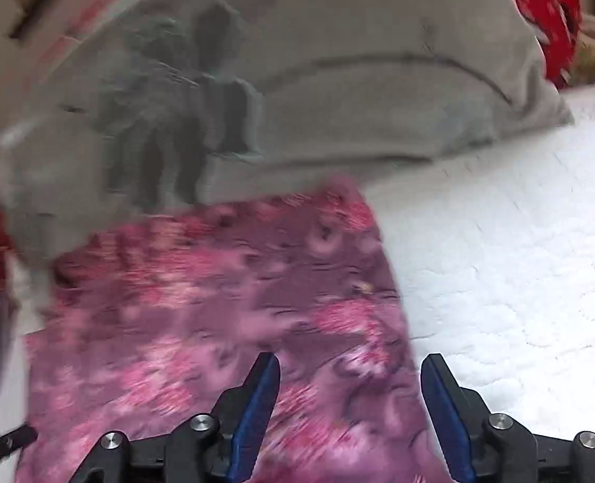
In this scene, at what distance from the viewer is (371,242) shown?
179 mm

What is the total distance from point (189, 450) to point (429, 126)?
216 millimetres

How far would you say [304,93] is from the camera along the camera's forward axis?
0.193 meters

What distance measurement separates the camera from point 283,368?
15.5 centimetres

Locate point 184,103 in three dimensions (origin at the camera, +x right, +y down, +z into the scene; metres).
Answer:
(-0.083, -0.098, 0.206)

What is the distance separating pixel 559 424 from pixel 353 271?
13.2 cm

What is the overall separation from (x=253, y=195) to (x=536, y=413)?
8.38 inches

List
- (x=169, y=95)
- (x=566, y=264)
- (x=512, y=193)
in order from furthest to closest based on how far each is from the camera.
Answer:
(x=169, y=95) → (x=512, y=193) → (x=566, y=264)

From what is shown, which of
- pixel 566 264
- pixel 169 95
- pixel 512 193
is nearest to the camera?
pixel 566 264

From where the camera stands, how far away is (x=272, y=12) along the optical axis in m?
0.172

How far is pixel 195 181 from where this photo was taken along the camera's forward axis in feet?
0.738

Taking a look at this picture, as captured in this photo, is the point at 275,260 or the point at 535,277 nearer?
the point at 535,277

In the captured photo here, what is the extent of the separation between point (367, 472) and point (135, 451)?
96 mm

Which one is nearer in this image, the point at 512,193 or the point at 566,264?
the point at 566,264

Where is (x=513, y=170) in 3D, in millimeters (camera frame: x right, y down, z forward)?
(148, -54, 185)

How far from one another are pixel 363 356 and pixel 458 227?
0.098 m

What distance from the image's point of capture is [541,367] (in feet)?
0.357

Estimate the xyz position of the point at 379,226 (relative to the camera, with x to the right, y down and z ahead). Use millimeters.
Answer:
(52, -10, 202)

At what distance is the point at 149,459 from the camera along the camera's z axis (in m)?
0.065

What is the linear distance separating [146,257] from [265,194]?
0.338ft

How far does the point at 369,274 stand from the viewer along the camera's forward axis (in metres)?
0.168

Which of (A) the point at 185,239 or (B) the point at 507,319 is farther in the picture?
(A) the point at 185,239

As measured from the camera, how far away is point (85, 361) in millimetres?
231
